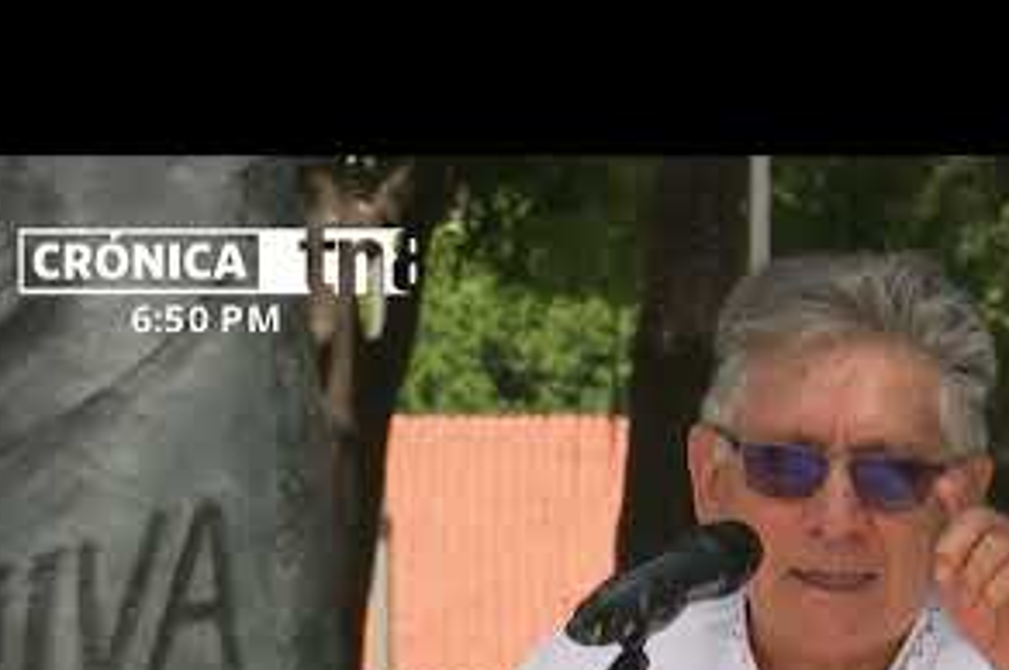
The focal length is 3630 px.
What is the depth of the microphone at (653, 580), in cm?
548.0
